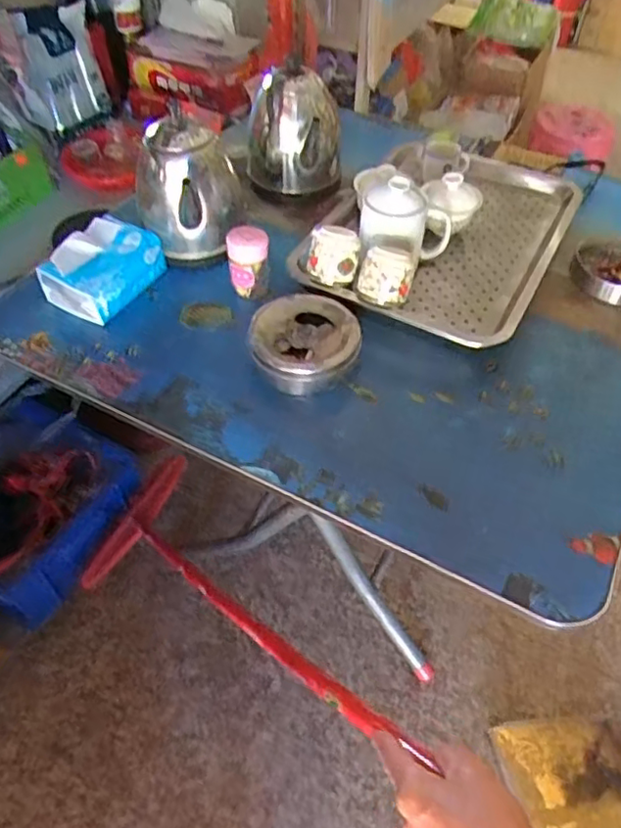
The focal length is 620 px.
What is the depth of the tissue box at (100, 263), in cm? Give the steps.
Edge pixels: (58, 308), (149, 230)
True size ≈ 15.2 cm
Apparent size = sqrt((149 - 58)^2 + (308 - 230)^2) = 120 px
Depth = focal length * true size / apparent size = 620 * 15.2 / 120 = 78.5 cm
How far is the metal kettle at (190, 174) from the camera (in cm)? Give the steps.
Edge pixels: (178, 104), (178, 262)
True size ≈ 20.3 cm
Apparent size = 262 - 104 = 158 px
Depth = focal length * true size / apparent size = 620 * 20.3 / 158 = 79.7 cm
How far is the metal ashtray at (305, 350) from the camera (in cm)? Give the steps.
Edge pixels: (248, 344), (361, 344)
True size ≈ 13.0 cm
Apparent size = 361 - 248 = 113 px
Depth = focal length * true size / apparent size = 620 * 13.0 / 113 = 71.3 cm
